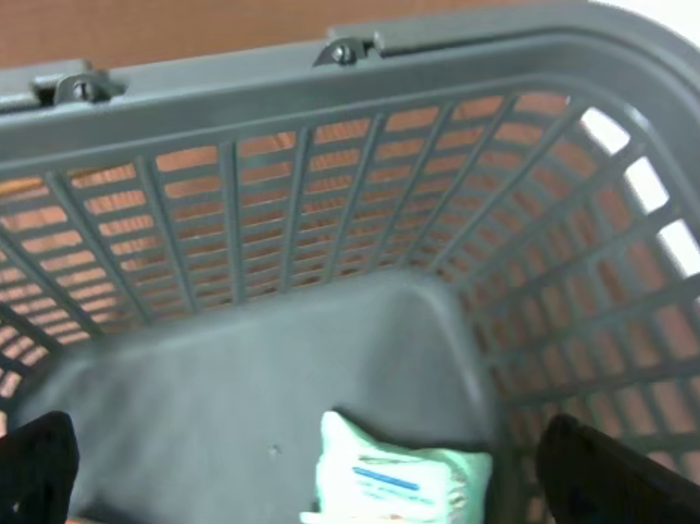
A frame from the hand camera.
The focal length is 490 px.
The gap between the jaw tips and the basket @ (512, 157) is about 25 cm.
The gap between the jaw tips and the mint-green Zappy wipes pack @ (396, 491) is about 28 cm.
